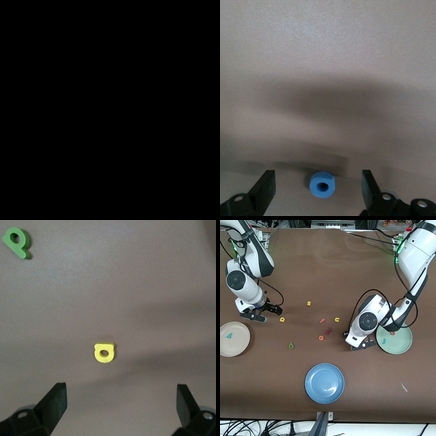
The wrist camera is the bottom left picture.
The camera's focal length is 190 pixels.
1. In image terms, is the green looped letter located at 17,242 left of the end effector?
yes
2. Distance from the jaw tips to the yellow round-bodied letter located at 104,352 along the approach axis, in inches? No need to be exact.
3 in forward.
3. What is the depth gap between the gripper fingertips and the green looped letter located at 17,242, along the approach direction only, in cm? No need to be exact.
7 cm forward.
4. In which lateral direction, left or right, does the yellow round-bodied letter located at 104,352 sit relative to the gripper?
From what I can see, left.
